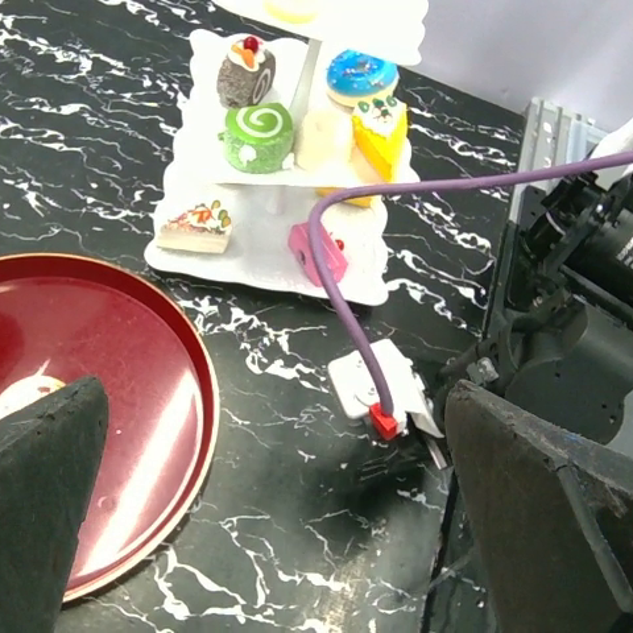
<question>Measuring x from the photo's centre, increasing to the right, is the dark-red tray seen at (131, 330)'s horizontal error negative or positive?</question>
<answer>negative</answer>
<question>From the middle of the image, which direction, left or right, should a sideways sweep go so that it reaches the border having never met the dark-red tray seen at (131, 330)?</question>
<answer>right</answer>
